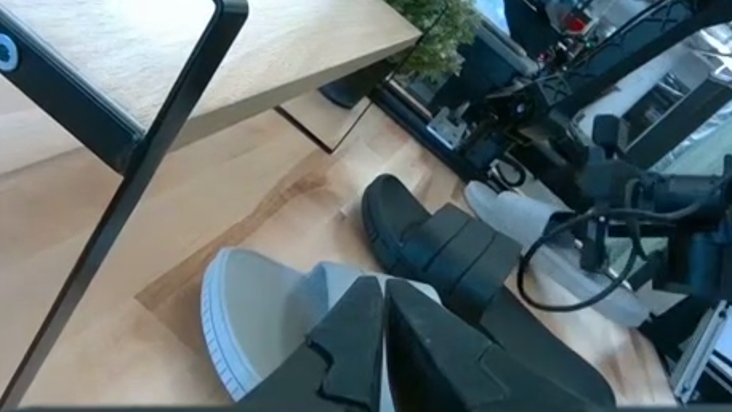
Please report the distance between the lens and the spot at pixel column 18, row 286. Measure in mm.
Close to 221 mm.
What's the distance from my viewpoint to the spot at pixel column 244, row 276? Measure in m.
0.28 m from the camera.
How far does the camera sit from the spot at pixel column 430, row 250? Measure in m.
Roughly 0.41 m.
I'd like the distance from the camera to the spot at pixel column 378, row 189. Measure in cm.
Its depth is about 46 cm.
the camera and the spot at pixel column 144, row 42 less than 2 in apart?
no
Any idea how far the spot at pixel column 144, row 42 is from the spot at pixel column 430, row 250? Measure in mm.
Around 316 mm.
